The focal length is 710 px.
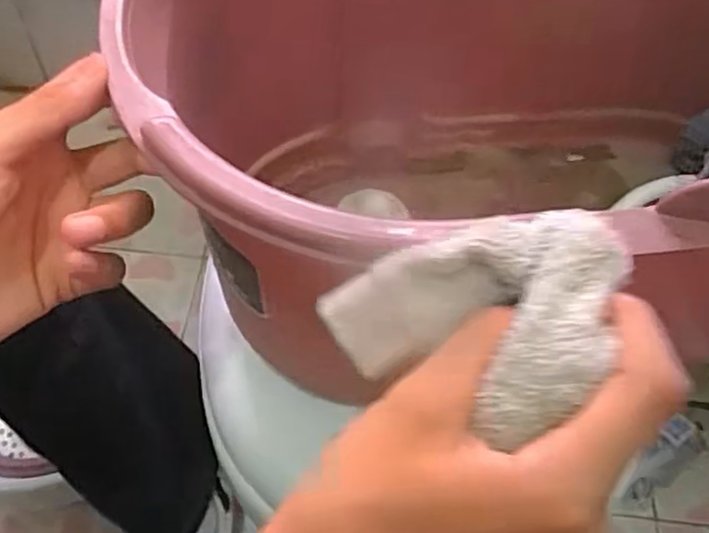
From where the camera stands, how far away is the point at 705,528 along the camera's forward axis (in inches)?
32.17

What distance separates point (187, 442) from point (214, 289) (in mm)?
172

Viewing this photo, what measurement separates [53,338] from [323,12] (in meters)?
0.366

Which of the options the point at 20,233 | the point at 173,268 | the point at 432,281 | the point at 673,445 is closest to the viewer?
the point at 432,281

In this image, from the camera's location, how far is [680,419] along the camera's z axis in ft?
2.725

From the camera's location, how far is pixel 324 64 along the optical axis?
1.450 ft

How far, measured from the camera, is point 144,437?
59.7 centimetres

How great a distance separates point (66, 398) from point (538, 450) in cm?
49.7

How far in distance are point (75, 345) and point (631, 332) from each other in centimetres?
51.4

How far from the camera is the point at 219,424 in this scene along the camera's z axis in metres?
0.482

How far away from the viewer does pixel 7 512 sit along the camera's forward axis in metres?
0.819

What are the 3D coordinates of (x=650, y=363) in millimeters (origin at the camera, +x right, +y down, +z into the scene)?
(83, 27, 199)

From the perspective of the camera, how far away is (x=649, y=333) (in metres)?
0.205

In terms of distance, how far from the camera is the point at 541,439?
199 mm

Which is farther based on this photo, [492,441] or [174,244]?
[174,244]

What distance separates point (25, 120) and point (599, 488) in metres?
0.228

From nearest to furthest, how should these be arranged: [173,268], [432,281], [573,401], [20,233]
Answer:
[573,401]
[432,281]
[20,233]
[173,268]

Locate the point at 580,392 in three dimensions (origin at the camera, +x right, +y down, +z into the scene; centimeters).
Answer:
(6.3, 3.5, 20.0)

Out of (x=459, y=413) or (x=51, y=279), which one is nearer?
(x=459, y=413)

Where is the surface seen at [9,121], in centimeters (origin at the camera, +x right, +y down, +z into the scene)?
(-12.5, -5.3, 25.9)

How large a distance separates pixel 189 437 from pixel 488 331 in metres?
0.437

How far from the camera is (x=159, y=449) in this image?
1.955 feet

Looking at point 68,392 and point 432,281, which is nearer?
point 432,281
